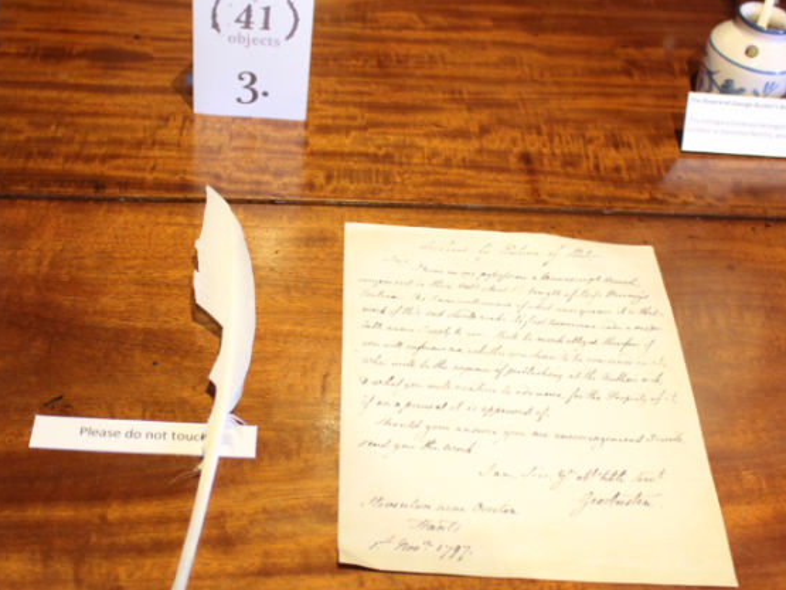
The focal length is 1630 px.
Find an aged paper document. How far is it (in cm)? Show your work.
Location: (520, 412)
Opposite edges: (344, 281), (735, 582)
Span in pixels = √((735 − 344)² + (582 − 281)²) = 493 px
True span ≈ 25.7 cm
Depth = focal length × true span / span in pixels = 1630 × 25.7 / 493 = 85.0 cm
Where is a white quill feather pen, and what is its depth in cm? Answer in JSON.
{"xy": [228, 370], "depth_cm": 81.5}
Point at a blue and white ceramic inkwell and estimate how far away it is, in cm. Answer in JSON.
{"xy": [751, 56], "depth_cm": 102.4}
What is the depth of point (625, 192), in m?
0.990
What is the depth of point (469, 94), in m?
1.049
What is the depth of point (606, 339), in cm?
89.5
